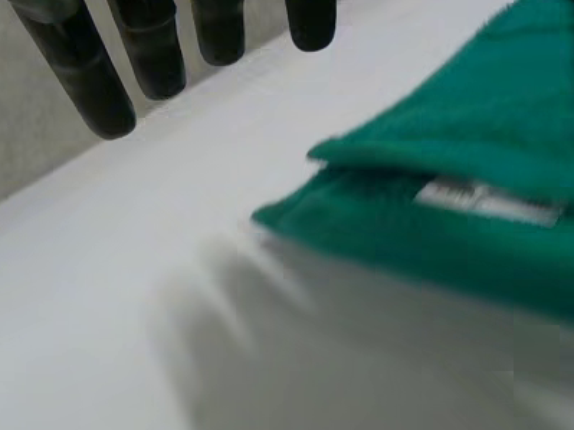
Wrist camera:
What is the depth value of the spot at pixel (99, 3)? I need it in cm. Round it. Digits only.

60

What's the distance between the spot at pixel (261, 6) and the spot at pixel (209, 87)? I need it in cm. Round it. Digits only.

13

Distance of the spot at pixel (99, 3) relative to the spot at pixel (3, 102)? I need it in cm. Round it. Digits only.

14

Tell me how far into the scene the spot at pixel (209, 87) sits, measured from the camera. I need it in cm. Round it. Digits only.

61

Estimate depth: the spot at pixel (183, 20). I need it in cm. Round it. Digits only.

64

